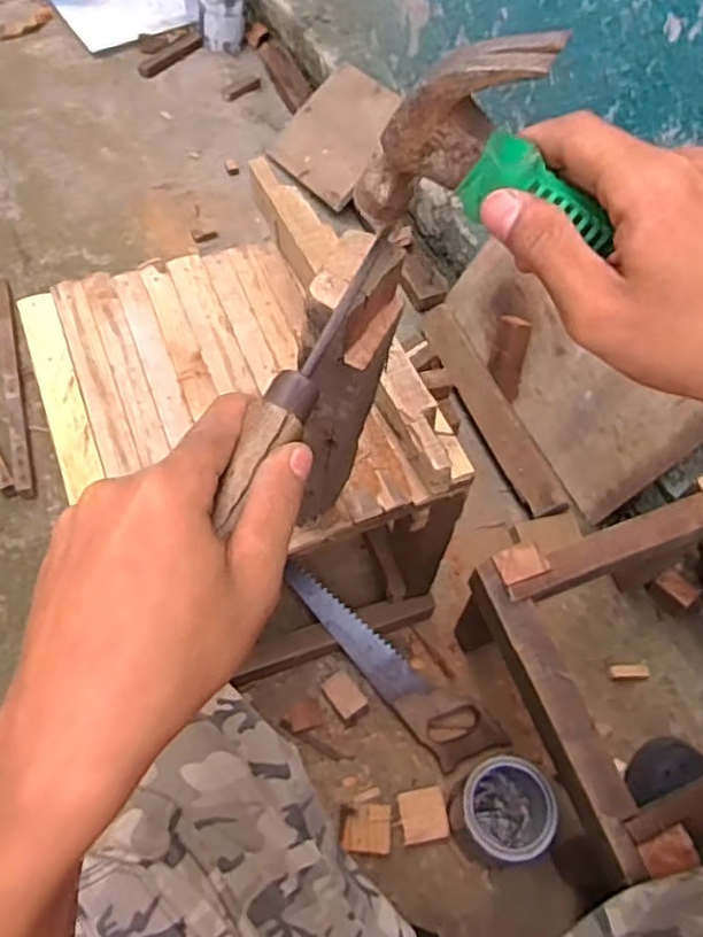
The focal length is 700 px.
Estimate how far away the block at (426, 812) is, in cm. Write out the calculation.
Edge pixels: (418, 788), (428, 843)
Real size ≈ 7.2 cm
Size in pixels = √((428 - 418)² + (843 - 788)²) = 56 px
Distance = focal length × real size / size in pixels = 700 × 7.2 / 56 = 90.0 cm
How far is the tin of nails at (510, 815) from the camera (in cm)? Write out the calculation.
Edge pixels: (510, 755), (510, 864)
Real size ≈ 13.3 cm
Size in pixels = 864 - 755 = 109 px
Distance = focal length × real size / size in pixels = 700 × 13.3 / 109 = 85.4 cm
